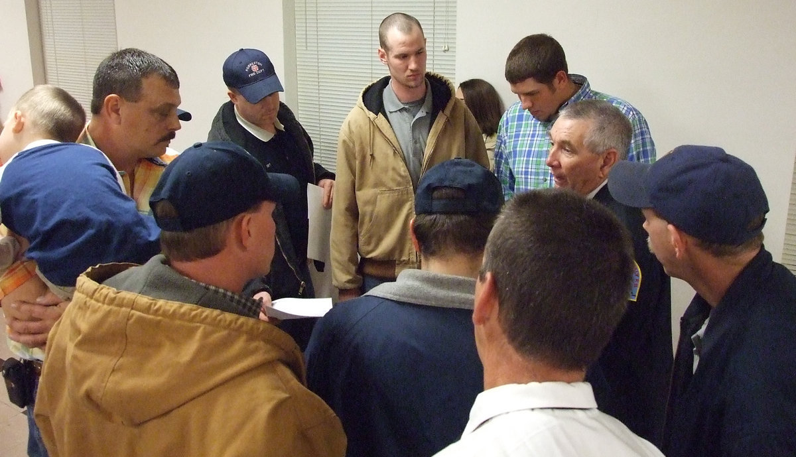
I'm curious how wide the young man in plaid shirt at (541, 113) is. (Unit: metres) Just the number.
0.44
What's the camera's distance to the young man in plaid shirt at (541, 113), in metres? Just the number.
2.68
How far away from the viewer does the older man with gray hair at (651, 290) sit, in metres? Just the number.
2.03
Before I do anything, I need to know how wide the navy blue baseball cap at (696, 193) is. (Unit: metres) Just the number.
0.17
